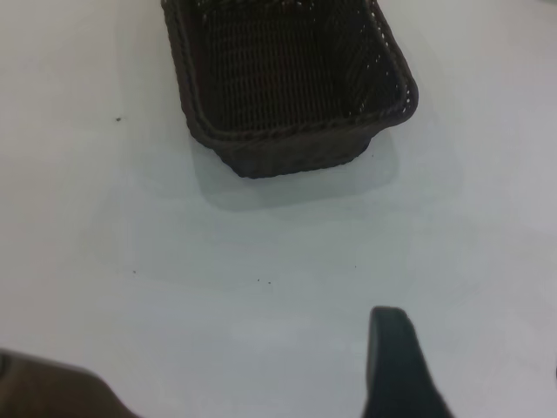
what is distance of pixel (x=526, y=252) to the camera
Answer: roughly 48.7cm
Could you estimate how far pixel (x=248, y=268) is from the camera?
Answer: roughly 46.0cm
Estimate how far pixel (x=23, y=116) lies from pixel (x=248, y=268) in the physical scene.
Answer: roughly 27.4cm
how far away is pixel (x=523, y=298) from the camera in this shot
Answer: roughly 46.4cm
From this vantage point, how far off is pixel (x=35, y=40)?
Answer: roughly 57.7cm
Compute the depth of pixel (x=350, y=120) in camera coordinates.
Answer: roughly 43.4cm
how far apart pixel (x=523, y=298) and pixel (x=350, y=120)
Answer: roughly 21.7cm
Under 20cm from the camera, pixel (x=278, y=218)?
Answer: nope
